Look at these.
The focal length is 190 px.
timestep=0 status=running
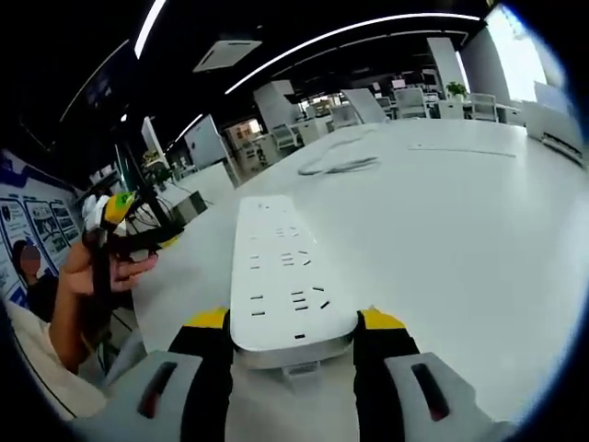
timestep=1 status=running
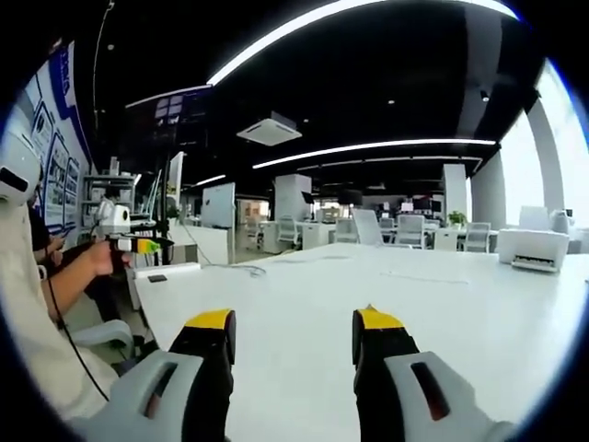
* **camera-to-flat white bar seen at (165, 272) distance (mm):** 466
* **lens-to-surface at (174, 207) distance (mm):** 2822
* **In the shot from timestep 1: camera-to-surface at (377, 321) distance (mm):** 82
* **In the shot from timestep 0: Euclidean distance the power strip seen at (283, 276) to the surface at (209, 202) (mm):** 1884
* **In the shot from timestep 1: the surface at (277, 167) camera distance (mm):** 4924
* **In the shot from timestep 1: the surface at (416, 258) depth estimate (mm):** 739
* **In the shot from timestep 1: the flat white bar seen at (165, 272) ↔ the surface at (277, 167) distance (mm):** 4745
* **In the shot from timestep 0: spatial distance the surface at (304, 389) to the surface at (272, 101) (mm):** 6836
